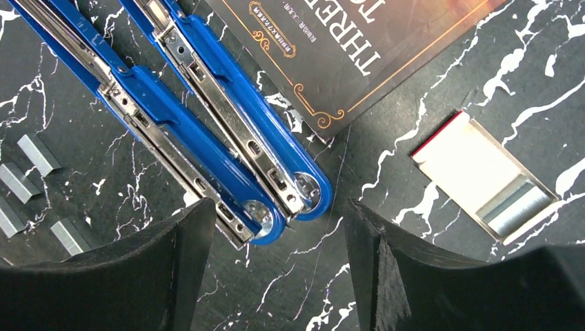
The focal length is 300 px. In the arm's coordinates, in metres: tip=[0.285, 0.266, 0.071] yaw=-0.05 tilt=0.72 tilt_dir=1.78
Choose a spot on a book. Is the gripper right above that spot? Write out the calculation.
Book: pixel (336, 49)
Going straight down, the gripper lands at: (289, 189)
Error right in the picture ~ 0.025 m
Error up in the picture ~ 0.080 m
Picture right, in the arm's axes = (cos(yaw), sin(yaw)) = (cos(-0.05), sin(-0.05)) = (0.999, -0.050)
Picture up, in the arm's axes = (-sin(yaw), cos(yaw)) = (0.050, 0.999)
Move = error right * picture right + error up * picture up = 0.025 * (0.999, -0.050) + 0.080 * (0.050, 0.999) = (0.029, 0.079) m
Target = tip + move = (0.285, 0.266) + (0.029, 0.079) = (0.314, 0.345) m
Distance to move = sqrt(0.029**2 + 0.079**2) = 0.084 m
Lined up (within 0.02 m)? 0.084 >= 0.02, so no
